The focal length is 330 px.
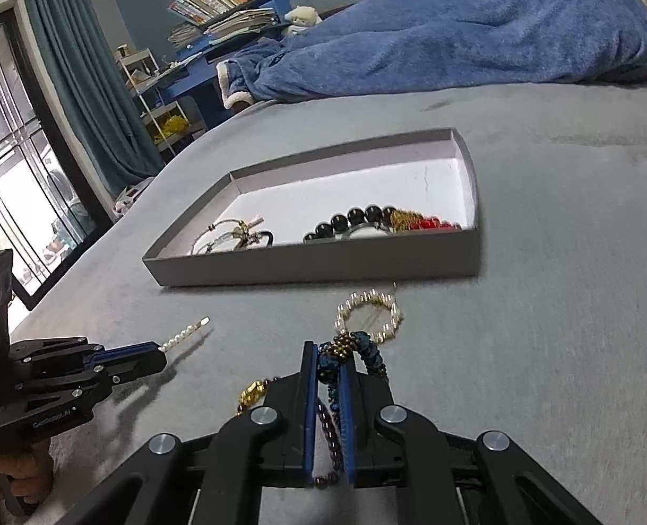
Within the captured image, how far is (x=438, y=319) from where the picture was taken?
0.173 metres

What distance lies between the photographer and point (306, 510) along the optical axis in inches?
4.35

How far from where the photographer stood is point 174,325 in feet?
0.817

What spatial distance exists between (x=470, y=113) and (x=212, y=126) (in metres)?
1.733

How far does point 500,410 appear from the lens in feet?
0.390

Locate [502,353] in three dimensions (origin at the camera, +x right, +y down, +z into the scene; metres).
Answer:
(0.089, 0.045, 0.141)

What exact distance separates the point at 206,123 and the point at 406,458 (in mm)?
2059

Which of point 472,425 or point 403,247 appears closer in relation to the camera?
point 472,425

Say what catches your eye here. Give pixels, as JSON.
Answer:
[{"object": "blue beaded bracelet", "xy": [360, 350]}]

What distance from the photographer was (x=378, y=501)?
0.106 meters

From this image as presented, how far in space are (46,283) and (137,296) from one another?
1999 mm

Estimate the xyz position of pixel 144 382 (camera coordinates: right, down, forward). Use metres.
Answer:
(-0.133, 0.088, 0.204)

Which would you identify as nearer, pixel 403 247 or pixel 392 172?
pixel 403 247

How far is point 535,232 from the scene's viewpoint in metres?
0.199

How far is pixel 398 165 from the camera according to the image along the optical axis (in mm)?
340

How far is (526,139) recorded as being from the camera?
322 mm

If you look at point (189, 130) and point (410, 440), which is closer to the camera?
point (410, 440)

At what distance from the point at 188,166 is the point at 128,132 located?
1568 mm
